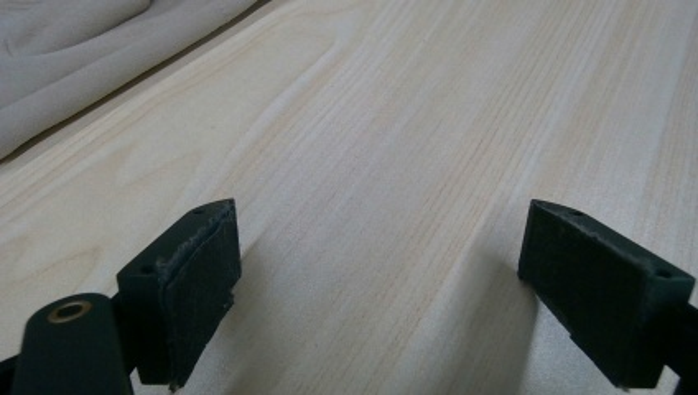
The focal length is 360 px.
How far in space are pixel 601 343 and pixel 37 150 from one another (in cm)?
17.3

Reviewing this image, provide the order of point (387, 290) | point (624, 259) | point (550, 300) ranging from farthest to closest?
point (387, 290) → point (550, 300) → point (624, 259)

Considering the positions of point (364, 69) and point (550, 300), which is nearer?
point (550, 300)

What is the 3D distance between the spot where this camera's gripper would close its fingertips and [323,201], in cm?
1.9

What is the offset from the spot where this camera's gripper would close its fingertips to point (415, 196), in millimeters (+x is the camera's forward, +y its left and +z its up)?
(3, -12, 8)

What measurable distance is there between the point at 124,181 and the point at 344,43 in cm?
10.0

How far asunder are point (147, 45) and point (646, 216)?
0.646ft

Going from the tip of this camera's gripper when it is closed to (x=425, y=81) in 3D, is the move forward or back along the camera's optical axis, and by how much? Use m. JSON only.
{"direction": "forward", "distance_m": 0.027}

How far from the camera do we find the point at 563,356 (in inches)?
3.74

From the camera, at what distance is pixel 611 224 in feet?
0.369

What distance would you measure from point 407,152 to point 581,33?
0.337 feet

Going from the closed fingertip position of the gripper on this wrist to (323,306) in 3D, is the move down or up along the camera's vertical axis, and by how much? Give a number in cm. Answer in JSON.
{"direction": "down", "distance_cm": 2.3}

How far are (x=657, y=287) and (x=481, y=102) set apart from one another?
0.095m

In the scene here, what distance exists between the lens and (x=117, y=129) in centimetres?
12.9

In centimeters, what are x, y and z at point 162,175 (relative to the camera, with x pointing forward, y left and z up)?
(12.0, 6.3, 0.8)

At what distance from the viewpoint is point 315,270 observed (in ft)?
0.346

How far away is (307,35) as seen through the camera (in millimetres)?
153

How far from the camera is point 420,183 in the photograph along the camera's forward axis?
11.9 centimetres

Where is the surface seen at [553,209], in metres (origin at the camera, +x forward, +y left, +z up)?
(0.078, -0.045, -0.003)

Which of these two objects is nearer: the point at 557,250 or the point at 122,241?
the point at 557,250

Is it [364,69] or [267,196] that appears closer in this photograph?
[267,196]

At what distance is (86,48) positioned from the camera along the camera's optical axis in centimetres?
14.8

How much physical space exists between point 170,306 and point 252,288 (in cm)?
4.3

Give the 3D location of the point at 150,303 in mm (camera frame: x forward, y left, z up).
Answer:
(60, 34, -18)

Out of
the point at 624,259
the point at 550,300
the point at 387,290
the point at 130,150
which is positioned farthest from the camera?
the point at 130,150

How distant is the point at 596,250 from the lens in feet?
0.213

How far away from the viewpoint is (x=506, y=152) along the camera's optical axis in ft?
0.411
